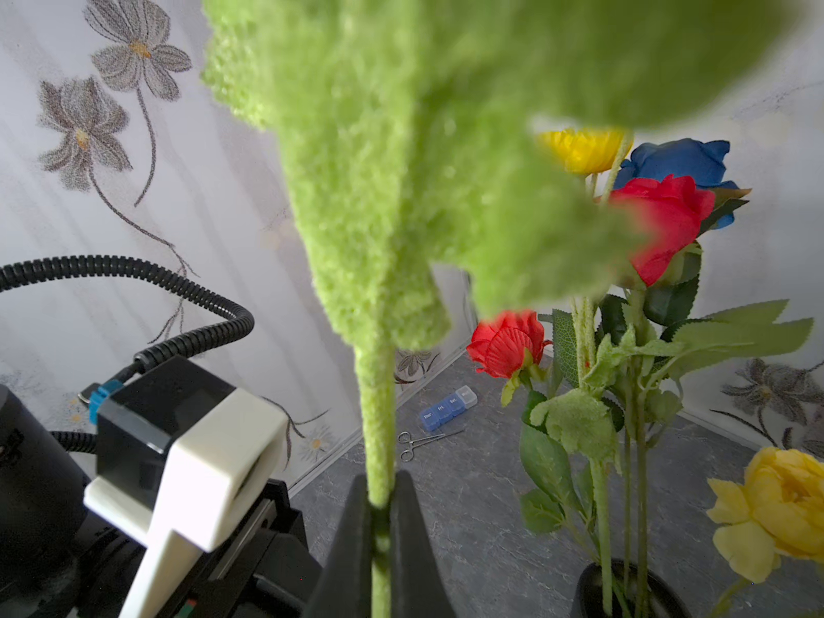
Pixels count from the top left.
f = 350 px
**Question:** Which is nearer to the camera, would you say: the big green leaf at [542, 516] or the fuzzy green stem at [601, 490]?
**Answer:** fuzzy green stem

**Question:** Width of the big green leaf at [542, 516] please. Give it in mm.
**Answer:** 30

